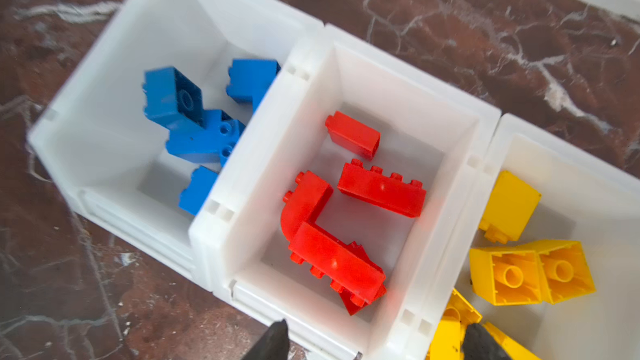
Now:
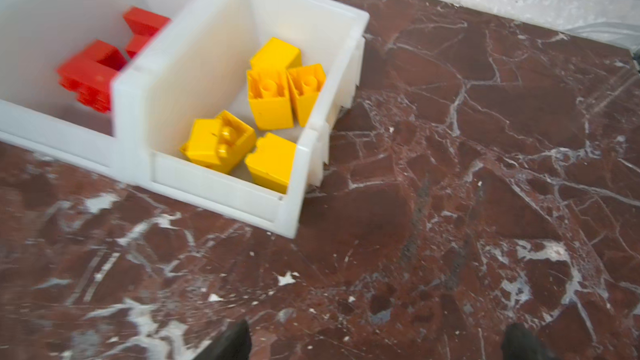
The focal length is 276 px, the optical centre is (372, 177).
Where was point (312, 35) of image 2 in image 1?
[572, 192]
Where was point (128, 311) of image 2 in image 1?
out of view
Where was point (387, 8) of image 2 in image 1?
[635, 70]
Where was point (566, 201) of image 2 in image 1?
out of view
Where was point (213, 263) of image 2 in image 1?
out of view
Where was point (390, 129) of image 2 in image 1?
hidden
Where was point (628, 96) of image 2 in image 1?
out of view
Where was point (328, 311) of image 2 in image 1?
out of view
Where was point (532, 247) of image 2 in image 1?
out of view
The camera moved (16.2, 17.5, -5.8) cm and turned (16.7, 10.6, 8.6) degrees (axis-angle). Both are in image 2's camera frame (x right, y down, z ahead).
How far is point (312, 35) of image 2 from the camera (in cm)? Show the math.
Same point in image 1: (572, 192)
Lens distortion: small, but non-square pixels can throw off triangulation
Depth by eye ~ 26.1 cm
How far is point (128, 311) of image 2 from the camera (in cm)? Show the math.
Same point in image 1: out of view, so can't triangulate
Depth by eye ~ 18.7 cm
